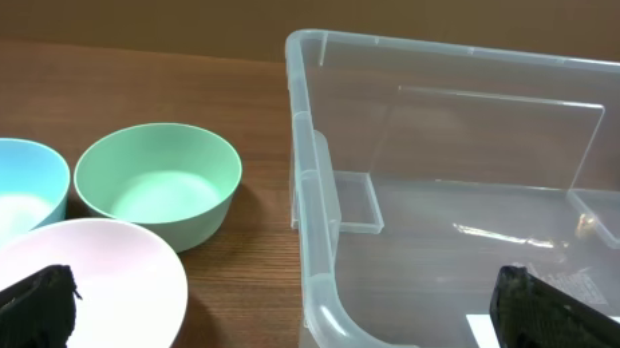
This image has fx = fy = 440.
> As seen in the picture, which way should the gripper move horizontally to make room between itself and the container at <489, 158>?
Left
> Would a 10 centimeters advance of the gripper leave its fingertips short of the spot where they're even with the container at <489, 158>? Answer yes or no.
Yes
